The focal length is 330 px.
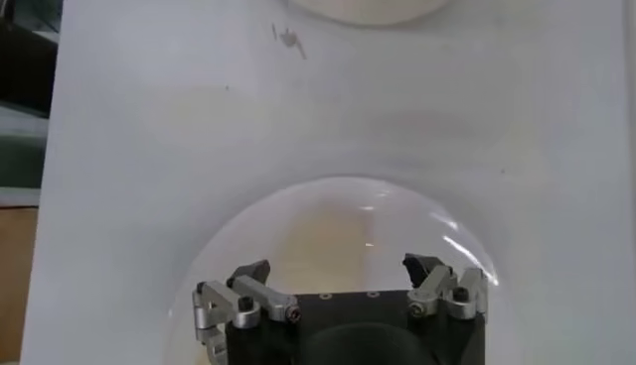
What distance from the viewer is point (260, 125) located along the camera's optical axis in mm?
322

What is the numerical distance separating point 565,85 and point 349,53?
0.252 meters

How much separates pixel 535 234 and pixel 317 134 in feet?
0.834

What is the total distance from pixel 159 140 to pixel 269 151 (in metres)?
0.104

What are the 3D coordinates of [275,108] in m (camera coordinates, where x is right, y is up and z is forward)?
(-0.045, 0.080, 0.326)

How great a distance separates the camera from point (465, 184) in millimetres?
342

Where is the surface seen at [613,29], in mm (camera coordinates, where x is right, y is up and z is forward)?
(345, 188, 383)

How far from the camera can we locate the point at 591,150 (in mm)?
364

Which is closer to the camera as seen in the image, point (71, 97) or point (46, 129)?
point (71, 97)

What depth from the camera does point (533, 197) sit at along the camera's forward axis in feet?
1.147

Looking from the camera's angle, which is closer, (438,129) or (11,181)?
(438,129)

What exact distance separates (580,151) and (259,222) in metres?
0.360

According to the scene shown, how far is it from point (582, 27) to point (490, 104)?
6.16 inches

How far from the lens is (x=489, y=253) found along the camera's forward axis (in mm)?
336

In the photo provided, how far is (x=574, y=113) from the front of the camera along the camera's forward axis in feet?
1.201

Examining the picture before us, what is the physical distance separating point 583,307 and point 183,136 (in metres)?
0.448

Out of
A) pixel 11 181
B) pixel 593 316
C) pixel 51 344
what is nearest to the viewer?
pixel 51 344

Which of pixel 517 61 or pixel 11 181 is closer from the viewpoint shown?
pixel 517 61

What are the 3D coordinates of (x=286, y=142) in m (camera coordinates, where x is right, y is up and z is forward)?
(-0.033, 0.046, 0.324)

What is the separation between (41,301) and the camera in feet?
0.926

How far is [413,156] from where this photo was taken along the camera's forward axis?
33.8 cm

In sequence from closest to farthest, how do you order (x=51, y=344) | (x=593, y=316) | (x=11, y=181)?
(x=51, y=344), (x=593, y=316), (x=11, y=181)

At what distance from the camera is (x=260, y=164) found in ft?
1.044
